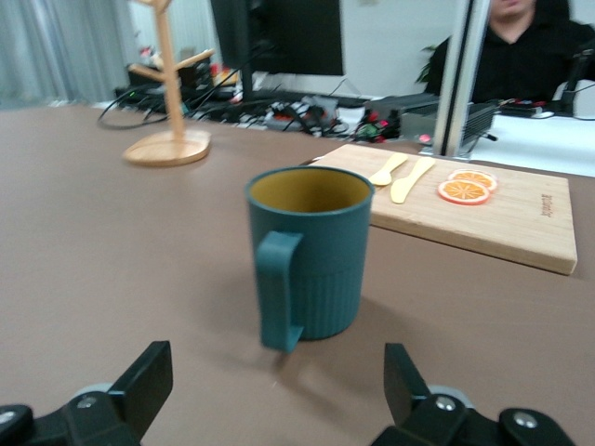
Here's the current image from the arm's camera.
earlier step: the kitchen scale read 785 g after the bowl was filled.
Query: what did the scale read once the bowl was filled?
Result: the scale read 785 g.
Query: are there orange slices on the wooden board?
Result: yes, there are two orange slices on the board.
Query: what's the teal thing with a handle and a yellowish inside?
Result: a mug
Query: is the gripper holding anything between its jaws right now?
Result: no, the gripper's jaws are empty.
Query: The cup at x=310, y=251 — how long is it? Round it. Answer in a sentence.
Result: From one end to the other, the cup at x=310, y=251 is roughly 12 centimetres.
